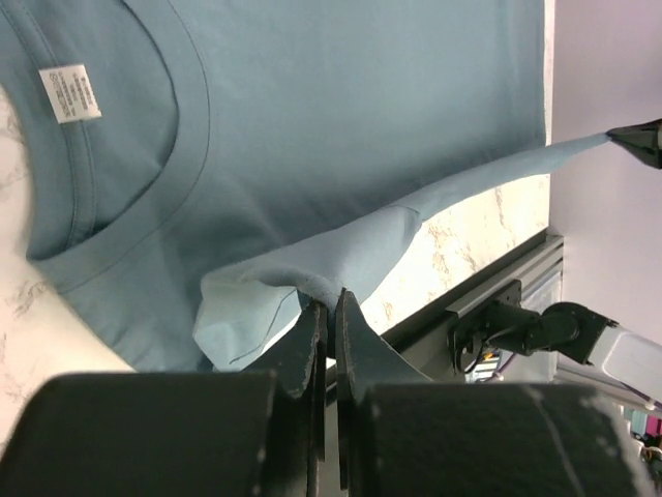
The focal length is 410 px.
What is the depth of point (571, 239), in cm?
76.3
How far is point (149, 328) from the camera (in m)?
0.26
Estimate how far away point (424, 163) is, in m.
0.44
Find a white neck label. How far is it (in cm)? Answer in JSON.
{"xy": [70, 93], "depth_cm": 20.9}
